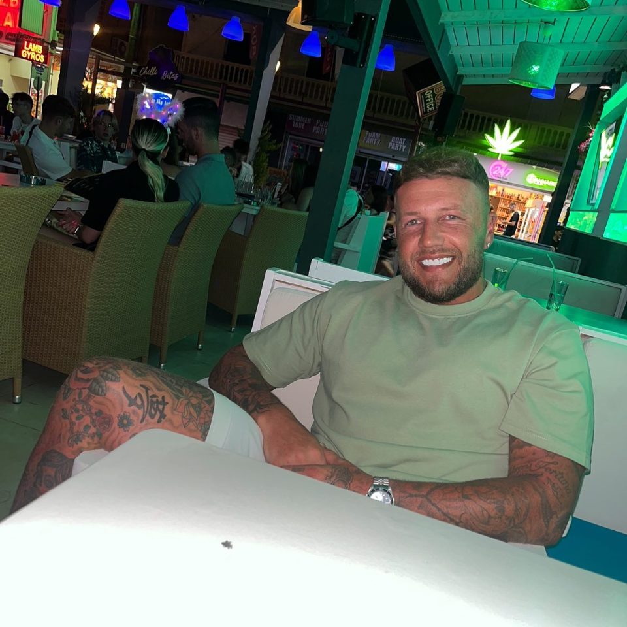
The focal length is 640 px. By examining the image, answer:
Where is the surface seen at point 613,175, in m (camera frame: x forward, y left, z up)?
(4.39, -2.06, 0.95)

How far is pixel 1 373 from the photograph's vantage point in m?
2.55

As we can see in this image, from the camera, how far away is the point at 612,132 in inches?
197

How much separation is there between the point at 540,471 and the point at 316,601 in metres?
0.89

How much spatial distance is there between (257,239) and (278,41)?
26.8ft

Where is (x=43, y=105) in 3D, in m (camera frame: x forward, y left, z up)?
(5.27, 2.22, 1.71)

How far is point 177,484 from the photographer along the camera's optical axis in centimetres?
76

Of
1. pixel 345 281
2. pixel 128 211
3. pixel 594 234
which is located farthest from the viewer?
pixel 594 234

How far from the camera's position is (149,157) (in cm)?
342

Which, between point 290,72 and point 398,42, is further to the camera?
point 290,72

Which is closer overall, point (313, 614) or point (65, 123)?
point (313, 614)

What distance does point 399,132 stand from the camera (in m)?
17.1

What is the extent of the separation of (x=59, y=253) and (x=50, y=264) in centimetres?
7

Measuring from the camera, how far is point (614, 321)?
9.23ft

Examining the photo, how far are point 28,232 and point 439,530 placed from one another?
6.91ft

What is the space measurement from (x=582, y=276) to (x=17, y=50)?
40.7 ft

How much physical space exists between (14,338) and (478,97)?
16.9 m

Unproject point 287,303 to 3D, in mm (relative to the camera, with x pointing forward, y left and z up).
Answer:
(1979, 82, 31)

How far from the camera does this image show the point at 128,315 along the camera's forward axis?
304 cm

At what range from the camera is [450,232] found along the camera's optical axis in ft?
5.32

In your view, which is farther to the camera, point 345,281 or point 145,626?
point 345,281

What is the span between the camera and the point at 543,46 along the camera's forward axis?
18.9 ft

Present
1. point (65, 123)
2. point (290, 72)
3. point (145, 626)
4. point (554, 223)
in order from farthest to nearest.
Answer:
point (290, 72)
point (554, 223)
point (65, 123)
point (145, 626)
